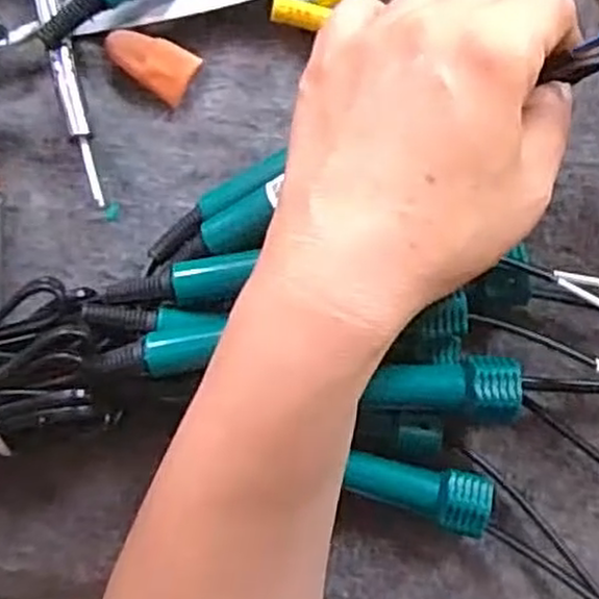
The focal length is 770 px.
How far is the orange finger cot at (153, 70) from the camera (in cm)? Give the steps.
Opposite edges: (105, 37), (191, 85)
True span ~ 4.3 cm
Span in the image = sqrt((191 - 105)**2 + (85 - 37)**2) = 98 px
Distance = focal length * true span / span in the image = 770 * 4.3 / 98 = 33.8 cm
